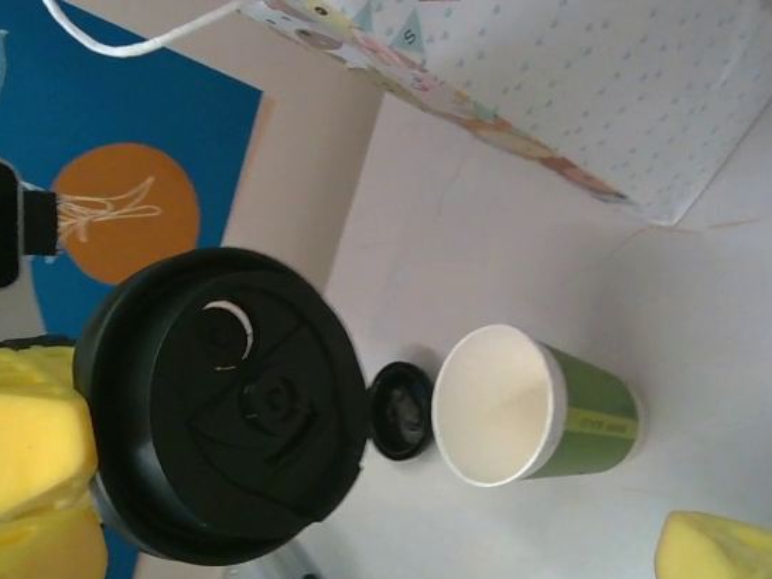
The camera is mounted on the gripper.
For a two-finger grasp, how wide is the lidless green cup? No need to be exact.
7 centimeters
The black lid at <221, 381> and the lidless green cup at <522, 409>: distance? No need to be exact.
27 centimeters
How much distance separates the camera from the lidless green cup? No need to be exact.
37 centimeters
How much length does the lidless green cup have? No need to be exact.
12 centimeters
